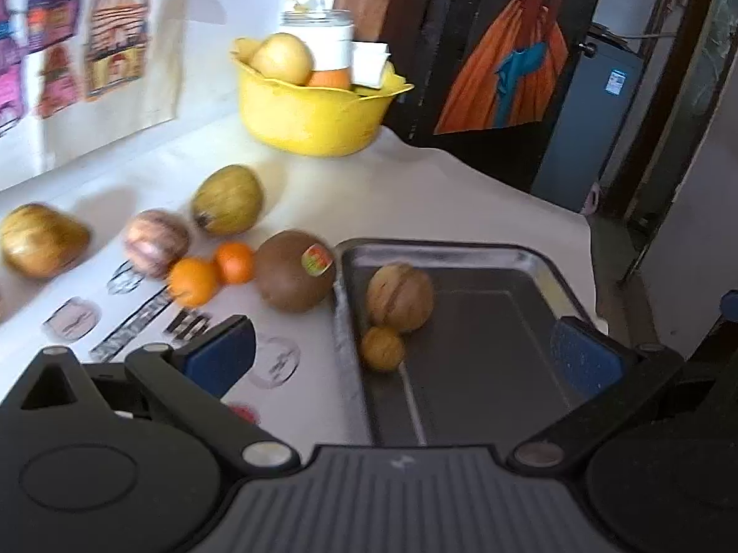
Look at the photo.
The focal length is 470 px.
Using clock directions with 12 straight ahead, is the green pear nearer 3 o'clock or 9 o'clock for someone behind the camera facing the same way? 9 o'clock
To push the round brown striped fruit near (400, 296) closer to the green pear, which way in the camera image should the gripper shove it, left or right? left
To centre the metal tray near (531, 274) in a zoomed-in view, which direction should the view window pan, right or left? right
Scanning the photo from its right edge to its left, does the centre come before or after the metal tray near (531, 274)? after
